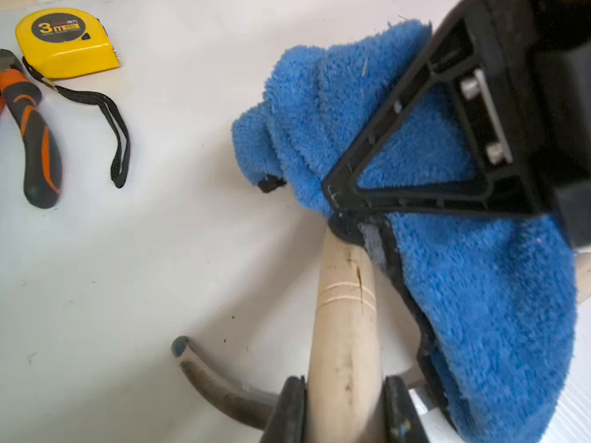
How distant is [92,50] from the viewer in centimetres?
27.0

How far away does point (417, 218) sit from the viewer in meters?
0.115

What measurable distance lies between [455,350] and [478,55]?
4.06 inches

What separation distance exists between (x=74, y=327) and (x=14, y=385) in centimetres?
3.1

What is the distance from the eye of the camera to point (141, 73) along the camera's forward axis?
0.290m

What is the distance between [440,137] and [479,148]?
15mm

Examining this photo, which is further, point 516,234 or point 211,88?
point 211,88

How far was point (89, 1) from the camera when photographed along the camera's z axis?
13.52 inches

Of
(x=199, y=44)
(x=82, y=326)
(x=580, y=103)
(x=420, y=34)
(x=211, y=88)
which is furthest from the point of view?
(x=199, y=44)

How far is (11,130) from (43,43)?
0.222 feet

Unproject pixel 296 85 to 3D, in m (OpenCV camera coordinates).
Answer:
(0.002, -0.053, 0.126)

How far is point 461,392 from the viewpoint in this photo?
12.3 centimetres

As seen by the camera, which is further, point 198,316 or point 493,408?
point 198,316

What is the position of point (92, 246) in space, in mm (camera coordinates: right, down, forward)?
(-122, 15, 207)

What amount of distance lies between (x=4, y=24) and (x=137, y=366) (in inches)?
13.12

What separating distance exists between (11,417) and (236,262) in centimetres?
12.0

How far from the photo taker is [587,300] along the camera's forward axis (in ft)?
0.596

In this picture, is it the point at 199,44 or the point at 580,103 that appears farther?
the point at 199,44

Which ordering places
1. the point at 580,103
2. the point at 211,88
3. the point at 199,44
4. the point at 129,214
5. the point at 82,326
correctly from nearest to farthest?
the point at 580,103 < the point at 82,326 < the point at 129,214 < the point at 211,88 < the point at 199,44

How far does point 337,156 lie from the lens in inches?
4.93

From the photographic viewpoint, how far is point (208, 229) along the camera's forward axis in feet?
0.696

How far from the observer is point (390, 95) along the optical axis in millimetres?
96

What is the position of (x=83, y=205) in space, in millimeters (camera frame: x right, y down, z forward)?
(-135, -10, 222)
